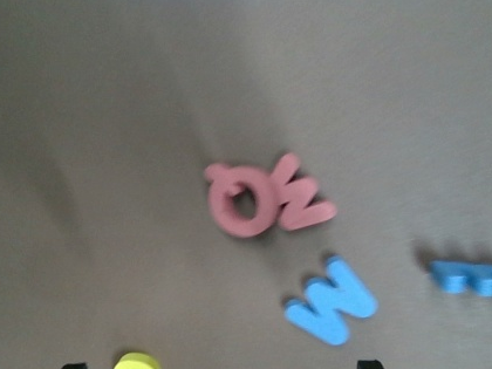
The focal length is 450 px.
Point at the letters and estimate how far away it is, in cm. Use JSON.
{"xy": [328, 301], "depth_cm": 21.5}
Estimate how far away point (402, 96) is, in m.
0.203
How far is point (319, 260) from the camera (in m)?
0.219
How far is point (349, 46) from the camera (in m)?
0.201
